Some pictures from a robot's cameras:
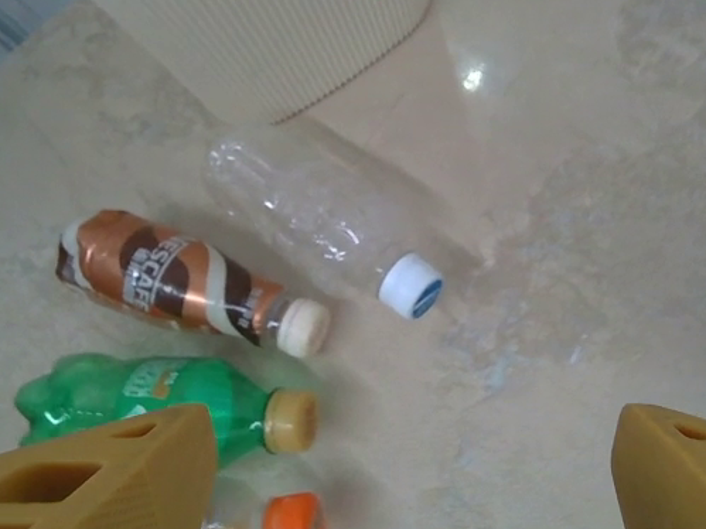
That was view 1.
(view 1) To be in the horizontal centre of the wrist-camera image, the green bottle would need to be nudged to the right.
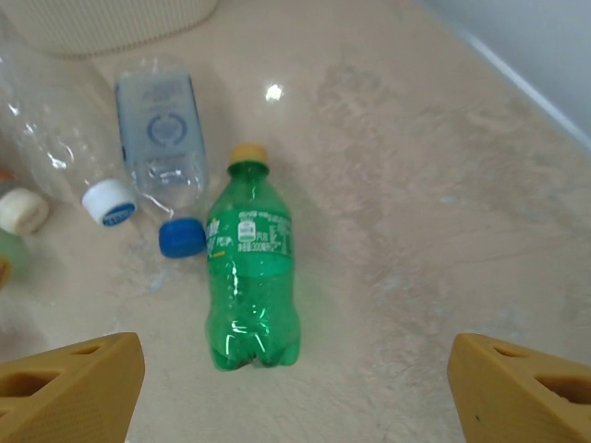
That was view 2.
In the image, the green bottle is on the left.
